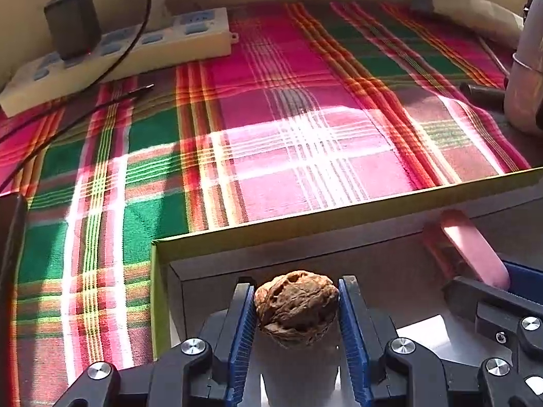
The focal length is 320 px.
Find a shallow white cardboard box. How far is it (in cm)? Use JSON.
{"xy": [400, 223], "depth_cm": 13.8}
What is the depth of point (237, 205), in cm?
16.0
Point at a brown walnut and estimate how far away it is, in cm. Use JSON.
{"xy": [295, 307], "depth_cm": 10.4}
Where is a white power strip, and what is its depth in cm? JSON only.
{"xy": [172, 48], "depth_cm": 23.6}
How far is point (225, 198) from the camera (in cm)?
16.3
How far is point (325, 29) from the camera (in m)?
0.303
